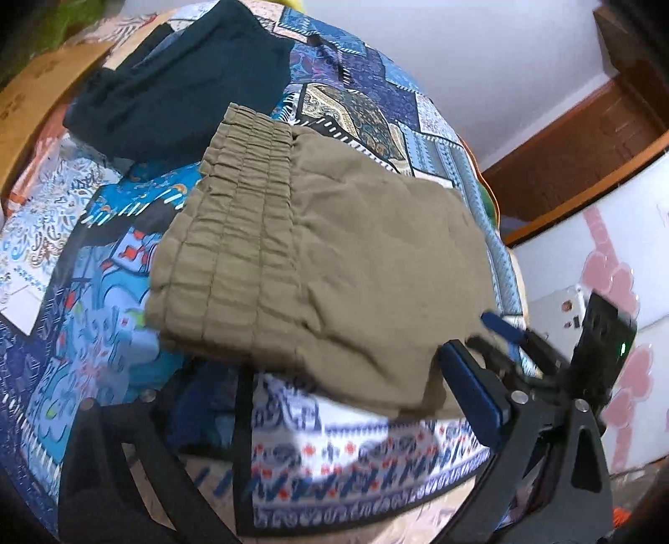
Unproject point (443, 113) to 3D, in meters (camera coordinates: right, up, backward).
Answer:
(0.795, 1.145, -1.513)

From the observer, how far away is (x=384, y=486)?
0.269ft

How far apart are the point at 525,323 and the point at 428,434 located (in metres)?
0.36

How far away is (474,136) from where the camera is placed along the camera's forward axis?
1.71 metres

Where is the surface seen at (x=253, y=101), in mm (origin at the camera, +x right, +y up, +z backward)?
(-98, 201, -250)

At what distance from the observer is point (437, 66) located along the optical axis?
112.8 cm

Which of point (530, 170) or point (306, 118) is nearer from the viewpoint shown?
point (306, 118)

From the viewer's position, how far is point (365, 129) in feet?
1.01

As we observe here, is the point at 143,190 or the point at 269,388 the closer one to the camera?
the point at 269,388

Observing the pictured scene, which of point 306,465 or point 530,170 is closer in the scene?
point 306,465

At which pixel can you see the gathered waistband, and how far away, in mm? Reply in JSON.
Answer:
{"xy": [234, 217], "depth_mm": 95}

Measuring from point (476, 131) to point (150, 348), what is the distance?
231.5cm

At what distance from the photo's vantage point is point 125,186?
0.20 meters

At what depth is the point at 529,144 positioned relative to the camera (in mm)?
1549

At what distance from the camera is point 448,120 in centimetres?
157.5

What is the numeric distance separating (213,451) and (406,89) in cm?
70.9

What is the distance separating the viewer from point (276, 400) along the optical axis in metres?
0.09

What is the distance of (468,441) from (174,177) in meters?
0.28
